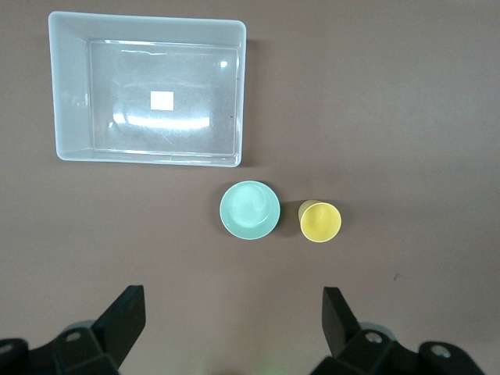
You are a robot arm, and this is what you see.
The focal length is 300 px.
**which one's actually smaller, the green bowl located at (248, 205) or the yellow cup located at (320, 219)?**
the yellow cup

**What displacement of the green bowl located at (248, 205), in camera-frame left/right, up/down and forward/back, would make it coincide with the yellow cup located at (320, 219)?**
right by 142 millimetres / down by 26 millimetres / back by 45 millimetres

